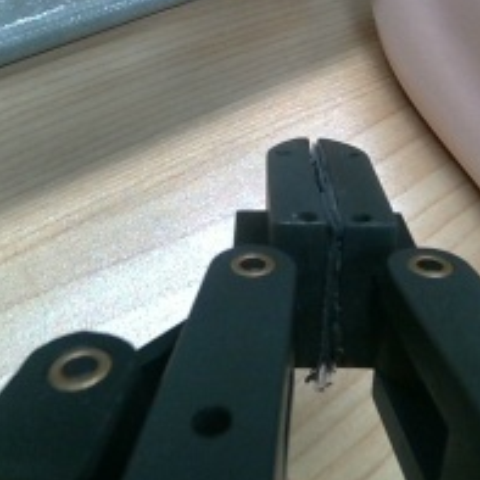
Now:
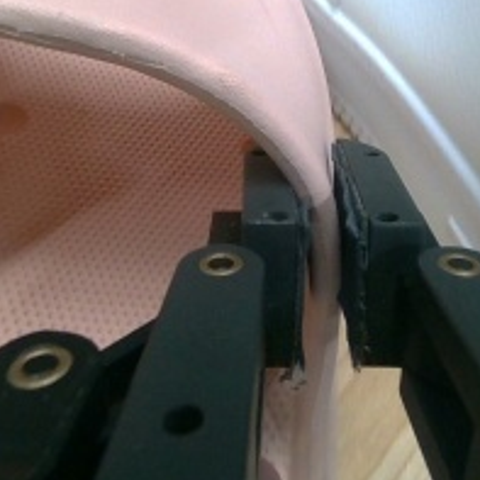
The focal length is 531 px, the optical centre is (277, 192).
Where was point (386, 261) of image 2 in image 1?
on the gripper
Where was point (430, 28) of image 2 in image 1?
out of view
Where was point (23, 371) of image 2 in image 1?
on the gripper
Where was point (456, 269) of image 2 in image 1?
on the gripper
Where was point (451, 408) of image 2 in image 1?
on the gripper
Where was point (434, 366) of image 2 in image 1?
on the gripper
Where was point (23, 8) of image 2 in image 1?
out of view
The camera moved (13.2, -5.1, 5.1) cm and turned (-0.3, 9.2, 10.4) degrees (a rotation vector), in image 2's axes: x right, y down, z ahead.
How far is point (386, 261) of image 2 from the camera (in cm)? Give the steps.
In image 1: it moves with the camera, so can't triangulate
Depth ≈ 7.8 cm
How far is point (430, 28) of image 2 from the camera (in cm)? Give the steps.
In image 1: out of view, so can't triangulate
Depth ≈ 14.2 cm
